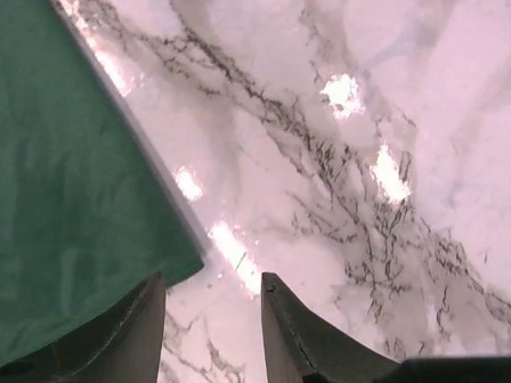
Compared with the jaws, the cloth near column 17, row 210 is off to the left.
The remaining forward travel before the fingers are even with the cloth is 99 millimetres.
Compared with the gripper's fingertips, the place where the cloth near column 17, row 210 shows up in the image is higher.
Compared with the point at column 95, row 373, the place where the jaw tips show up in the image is higher.
